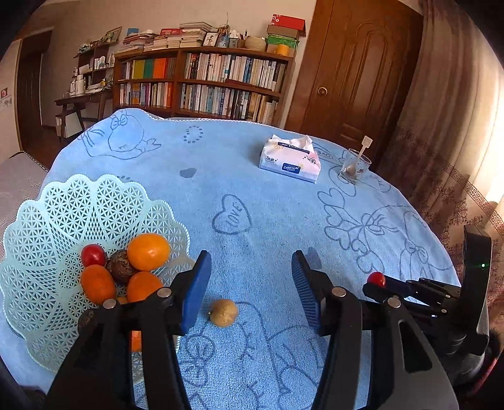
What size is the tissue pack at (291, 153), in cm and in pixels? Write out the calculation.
True span ≈ 12.4 cm
Edge pixels: (263, 146), (320, 162)
Span in pixels = √((320 - 263)² + (162 - 146)²) = 59 px
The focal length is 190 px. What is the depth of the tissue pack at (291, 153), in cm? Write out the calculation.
Distance = focal length × true span / span in pixels = 190 × 12.4 / 59 = 39.9 cm
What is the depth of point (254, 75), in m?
1.092
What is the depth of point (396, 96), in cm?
96.6
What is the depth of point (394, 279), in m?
0.180
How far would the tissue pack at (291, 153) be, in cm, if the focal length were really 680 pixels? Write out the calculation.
Distance = focal length × true span / span in pixels = 680 × 12.4 / 59 = 142.9 cm
